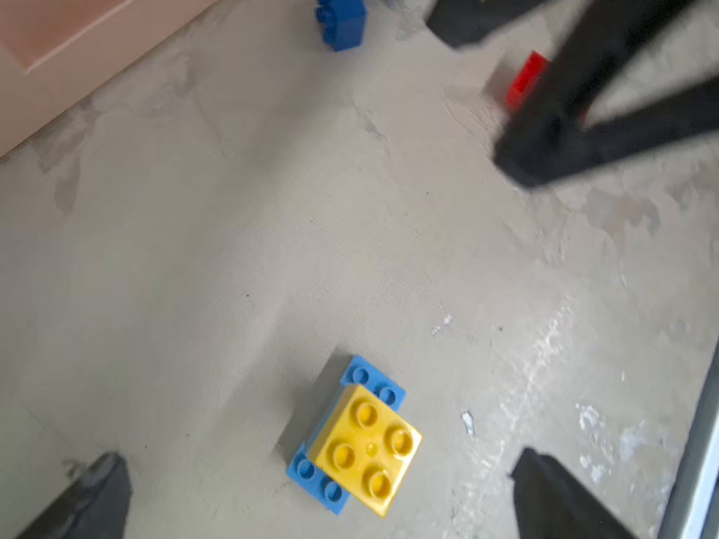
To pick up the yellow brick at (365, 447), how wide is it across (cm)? 3.3 cm.
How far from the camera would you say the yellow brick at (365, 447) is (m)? 0.175 m.
